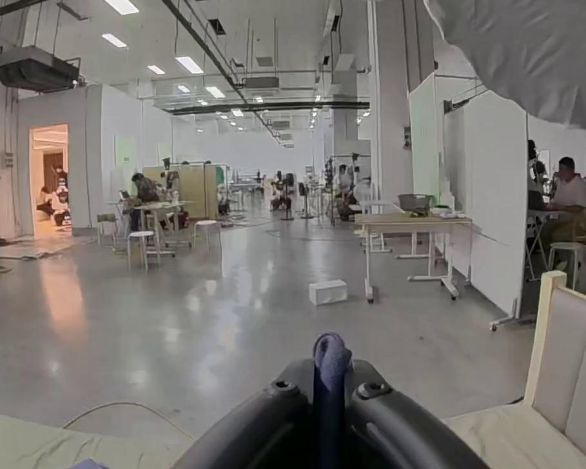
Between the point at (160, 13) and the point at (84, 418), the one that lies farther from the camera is the point at (160, 13).
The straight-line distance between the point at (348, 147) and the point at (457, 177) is 4.03 m.
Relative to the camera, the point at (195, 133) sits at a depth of 7.23 m.
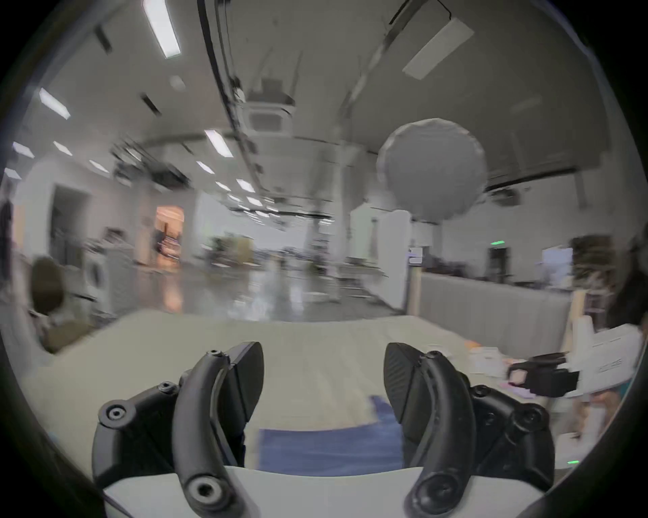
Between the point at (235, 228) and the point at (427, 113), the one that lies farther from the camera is the point at (235, 228).
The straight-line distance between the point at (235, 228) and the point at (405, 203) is 7.09 m.
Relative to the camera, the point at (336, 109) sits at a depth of 4.45 m.
